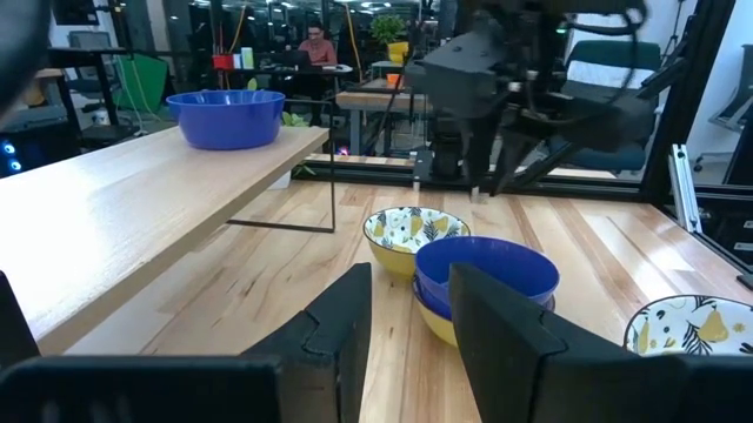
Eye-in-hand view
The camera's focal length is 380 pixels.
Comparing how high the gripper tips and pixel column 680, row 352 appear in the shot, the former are higher.
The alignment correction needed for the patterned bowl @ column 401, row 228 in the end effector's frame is 1.8cm to the right and 12.8cm down.
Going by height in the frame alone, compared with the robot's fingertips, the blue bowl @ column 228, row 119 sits higher.
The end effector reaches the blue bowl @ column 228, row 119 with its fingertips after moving 15.5cm to the left, 1.8cm up and 27.6cm forward.
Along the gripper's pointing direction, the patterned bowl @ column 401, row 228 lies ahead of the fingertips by 35.8cm.
